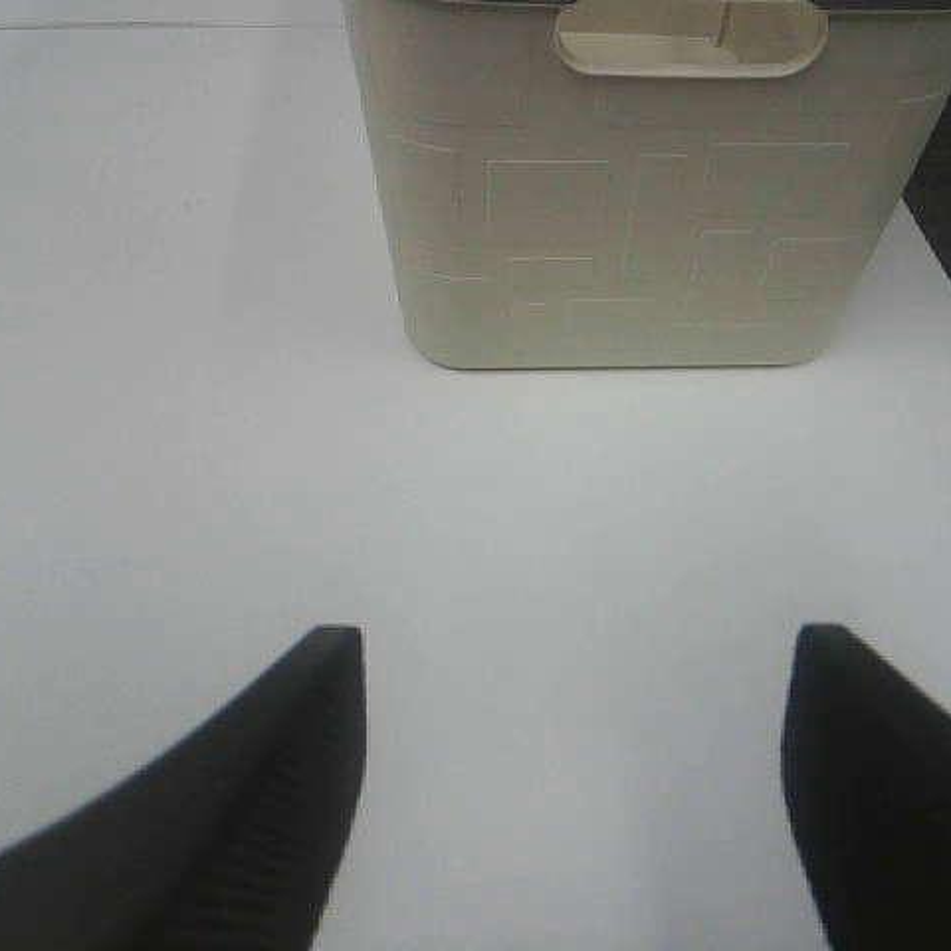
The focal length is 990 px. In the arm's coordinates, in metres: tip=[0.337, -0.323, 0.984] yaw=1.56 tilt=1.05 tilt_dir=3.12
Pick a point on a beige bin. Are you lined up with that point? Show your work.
Beige bin: pixel (666, 189)
Going straight down, the gripper lands: below the picture
Error right in the picture ≈ 0.037 m
Error up in the picture ≈ 0.235 m
Picture right, in the arm's axes = (cos(yaw), sin(yaw)) = (cos(1.56), sin(1.56)) = (0.011, 1.000)
Picture up, in the arm's axes = (-sin(yaw), cos(yaw)) = (-1.000, 0.011)
Move = error right × picture right + error up × picture up = 0.037 × (0.011, 1.000) + 0.235 × (-1.000, 0.011) = (-0.235, 0.040) m
New position = tip + move = (0.337, -0.323) + (-0.235, 0.040) = (0.102, -0.283) m
Length of the move = √((-0.235)² + 0.040²) = 0.238 m
Lined up (within 0.02 m)? 0.238 ≥ 0.02, so no
